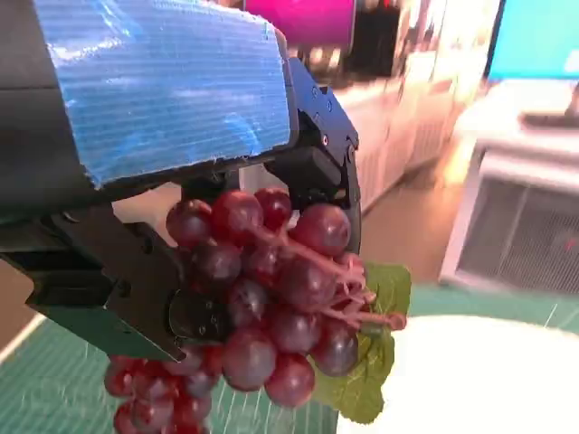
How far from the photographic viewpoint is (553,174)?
0.742m

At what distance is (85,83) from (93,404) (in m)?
0.299

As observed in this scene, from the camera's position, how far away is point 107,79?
0.162 ft

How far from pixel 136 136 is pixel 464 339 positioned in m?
0.291

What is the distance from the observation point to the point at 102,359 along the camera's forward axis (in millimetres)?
304

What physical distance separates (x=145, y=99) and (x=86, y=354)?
1.083 ft

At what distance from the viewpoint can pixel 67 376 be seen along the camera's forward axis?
0.952 ft

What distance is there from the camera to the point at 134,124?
0.053 m

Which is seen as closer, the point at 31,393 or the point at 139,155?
the point at 139,155

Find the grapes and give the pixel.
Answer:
(272, 298)

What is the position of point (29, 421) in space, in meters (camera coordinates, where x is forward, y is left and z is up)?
(0.257, 0.189, -0.148)

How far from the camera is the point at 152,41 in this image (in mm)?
53

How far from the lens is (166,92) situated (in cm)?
5.6

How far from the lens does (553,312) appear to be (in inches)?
15.03

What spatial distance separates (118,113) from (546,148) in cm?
87.5

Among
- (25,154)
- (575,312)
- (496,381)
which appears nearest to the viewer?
(25,154)

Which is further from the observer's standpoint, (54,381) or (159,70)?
(54,381)

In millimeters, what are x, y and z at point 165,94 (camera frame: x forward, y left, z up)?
(56, 19, 20)
